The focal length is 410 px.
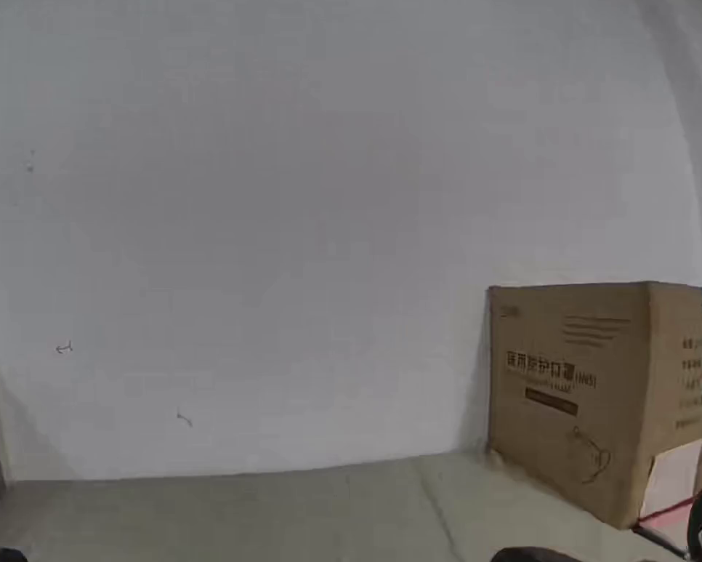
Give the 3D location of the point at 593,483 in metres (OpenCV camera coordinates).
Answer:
(0.568, 0.407, 0.765)

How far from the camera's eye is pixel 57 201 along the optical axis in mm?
952

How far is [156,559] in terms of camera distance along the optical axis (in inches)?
22.34

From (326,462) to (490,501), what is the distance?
0.476 meters

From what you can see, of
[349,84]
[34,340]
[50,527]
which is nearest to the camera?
[50,527]

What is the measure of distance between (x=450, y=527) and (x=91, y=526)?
0.778 metres

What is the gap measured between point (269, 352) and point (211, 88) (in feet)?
2.544

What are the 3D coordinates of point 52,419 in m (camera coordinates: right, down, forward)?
(-0.831, 0.369, 0.901)

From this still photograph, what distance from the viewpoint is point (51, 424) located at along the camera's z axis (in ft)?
2.947

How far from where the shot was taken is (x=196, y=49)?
1.074 m

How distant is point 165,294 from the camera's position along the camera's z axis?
3.330 feet

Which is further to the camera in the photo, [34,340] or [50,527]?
[34,340]

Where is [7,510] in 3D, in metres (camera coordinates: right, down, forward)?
(-0.824, 0.539, 0.647)

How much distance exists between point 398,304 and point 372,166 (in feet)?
1.298

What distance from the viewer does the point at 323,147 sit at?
1.145 m

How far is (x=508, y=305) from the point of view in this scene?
3.845 feet

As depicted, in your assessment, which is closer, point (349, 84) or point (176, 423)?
point (176, 423)

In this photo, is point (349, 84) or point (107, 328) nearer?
point (107, 328)

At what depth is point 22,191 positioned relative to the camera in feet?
3.033

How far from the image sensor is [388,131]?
119.4cm

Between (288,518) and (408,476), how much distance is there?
0.370m

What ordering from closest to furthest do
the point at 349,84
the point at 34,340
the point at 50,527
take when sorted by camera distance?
the point at 50,527 < the point at 34,340 < the point at 349,84

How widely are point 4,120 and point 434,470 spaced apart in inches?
64.64
